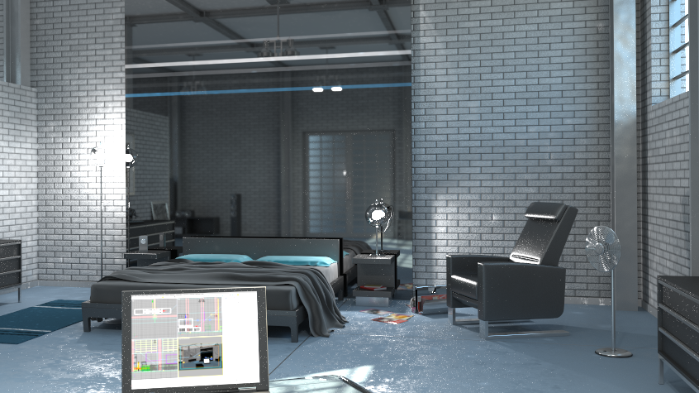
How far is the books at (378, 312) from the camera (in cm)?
725.8
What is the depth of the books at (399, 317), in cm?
696.9
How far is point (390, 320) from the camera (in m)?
6.800
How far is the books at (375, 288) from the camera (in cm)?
775.2
